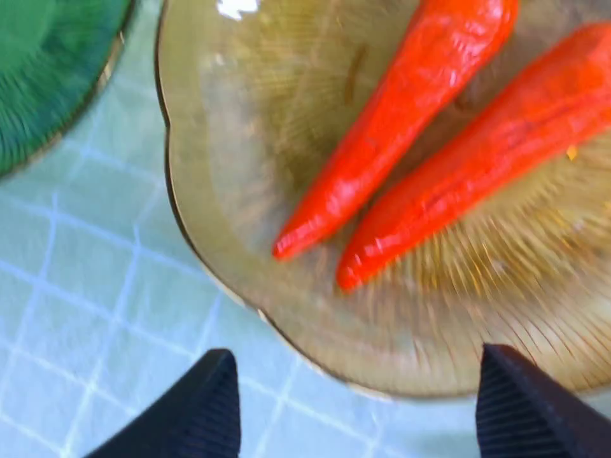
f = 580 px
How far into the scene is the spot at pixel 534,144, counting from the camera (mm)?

210 mm

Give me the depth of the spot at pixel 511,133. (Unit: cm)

21.2 cm

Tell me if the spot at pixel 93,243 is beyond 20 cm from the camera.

yes

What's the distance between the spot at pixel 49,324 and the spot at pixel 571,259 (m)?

0.257 m

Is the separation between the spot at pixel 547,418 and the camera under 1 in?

no

